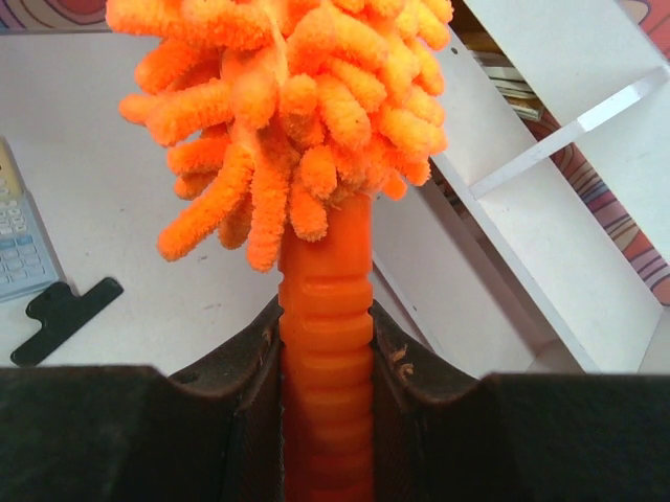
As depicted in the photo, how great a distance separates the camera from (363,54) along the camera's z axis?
0.282 ft

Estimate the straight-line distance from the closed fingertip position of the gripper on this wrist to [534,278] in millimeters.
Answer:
219

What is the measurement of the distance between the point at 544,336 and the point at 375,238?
24.4cm

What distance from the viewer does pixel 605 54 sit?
330mm

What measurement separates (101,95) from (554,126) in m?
0.500

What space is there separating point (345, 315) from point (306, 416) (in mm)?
28

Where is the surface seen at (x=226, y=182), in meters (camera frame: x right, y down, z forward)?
(-0.023, -0.016, 0.090)

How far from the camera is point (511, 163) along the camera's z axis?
0.933 feet

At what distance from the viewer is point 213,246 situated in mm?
469

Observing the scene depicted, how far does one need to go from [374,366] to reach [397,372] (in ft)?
0.069

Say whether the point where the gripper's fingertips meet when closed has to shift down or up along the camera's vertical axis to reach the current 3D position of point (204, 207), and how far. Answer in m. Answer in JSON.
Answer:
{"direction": "up", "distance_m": 0.028}

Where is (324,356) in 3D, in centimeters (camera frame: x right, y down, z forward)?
(-0.3, 2.6, 10.5)

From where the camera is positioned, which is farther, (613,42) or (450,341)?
(450,341)

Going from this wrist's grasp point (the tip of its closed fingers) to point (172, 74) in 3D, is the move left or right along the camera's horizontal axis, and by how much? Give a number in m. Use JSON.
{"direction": "left", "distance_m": 0.035}

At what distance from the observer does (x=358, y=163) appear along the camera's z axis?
0.092 m

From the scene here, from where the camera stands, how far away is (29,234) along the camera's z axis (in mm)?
371

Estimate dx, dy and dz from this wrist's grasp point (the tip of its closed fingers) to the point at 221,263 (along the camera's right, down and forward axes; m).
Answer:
(-0.125, -0.009, 0.315)

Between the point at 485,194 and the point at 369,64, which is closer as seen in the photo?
the point at 369,64

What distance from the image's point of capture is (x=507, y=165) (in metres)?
0.288

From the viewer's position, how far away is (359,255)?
107 mm

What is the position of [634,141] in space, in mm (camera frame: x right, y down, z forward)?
(249, -94, 340)

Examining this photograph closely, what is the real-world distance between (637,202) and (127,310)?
0.475 m

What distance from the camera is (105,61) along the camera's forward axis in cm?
50.4

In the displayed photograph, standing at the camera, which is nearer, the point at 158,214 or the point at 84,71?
the point at 158,214

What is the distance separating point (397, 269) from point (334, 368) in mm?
320

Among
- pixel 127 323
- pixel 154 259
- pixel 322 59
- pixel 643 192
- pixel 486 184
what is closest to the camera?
pixel 322 59

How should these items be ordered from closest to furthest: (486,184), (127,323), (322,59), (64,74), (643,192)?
(322,59) → (486,184) → (643,192) → (127,323) → (64,74)
